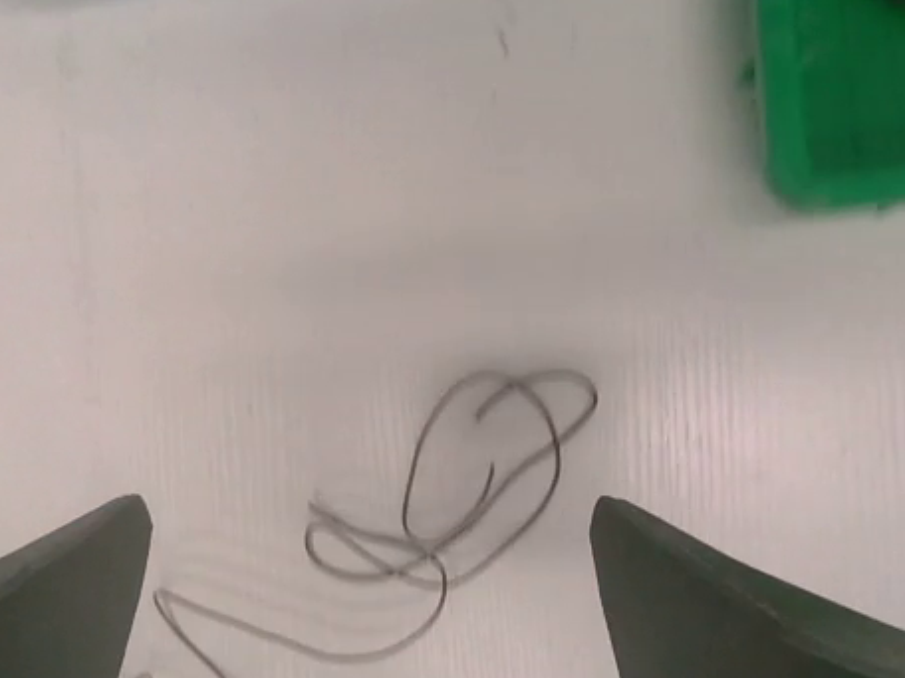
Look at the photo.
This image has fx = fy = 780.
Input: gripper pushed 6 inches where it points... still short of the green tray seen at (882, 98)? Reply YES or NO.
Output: YES
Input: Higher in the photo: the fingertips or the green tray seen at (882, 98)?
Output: the green tray seen at (882, 98)
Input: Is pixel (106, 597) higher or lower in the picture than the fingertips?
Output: lower
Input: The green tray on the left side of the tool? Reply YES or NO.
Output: NO
